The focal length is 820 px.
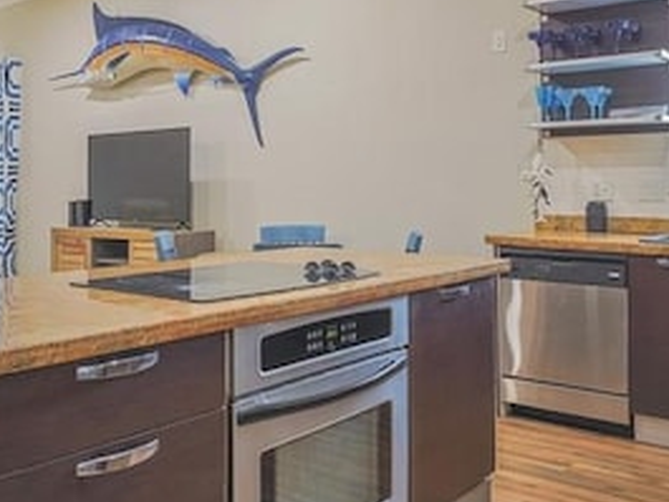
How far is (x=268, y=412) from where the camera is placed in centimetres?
186

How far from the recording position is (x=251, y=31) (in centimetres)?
571

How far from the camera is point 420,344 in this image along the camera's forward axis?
2.44 meters

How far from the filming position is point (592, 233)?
4214mm

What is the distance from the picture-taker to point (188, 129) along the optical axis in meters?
6.05

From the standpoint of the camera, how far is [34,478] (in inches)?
54.8

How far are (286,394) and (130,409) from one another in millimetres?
461

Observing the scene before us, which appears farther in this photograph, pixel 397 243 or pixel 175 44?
pixel 175 44

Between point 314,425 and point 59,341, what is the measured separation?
804 millimetres

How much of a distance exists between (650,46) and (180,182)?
3.38m

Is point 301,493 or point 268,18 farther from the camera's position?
point 268,18

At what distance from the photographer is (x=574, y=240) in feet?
12.4

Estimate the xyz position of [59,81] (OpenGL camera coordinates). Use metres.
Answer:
(-2.51, 1.54, -7.14)

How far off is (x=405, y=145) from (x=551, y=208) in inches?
39.0

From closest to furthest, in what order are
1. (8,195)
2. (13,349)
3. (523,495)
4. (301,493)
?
1. (13,349)
2. (301,493)
3. (523,495)
4. (8,195)

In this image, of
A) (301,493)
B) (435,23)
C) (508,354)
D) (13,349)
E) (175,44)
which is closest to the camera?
(13,349)

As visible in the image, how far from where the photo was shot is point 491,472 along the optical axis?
9.46ft

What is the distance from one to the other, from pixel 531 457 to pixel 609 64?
1933 mm

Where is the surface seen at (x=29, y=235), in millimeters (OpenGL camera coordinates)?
(-2942, 153, -7659)

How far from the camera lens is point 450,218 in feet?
15.9

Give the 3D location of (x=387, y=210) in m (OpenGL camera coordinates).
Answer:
(0.32, 0.26, -5.12)

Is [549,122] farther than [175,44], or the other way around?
[175,44]

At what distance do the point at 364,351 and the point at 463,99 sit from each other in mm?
2856
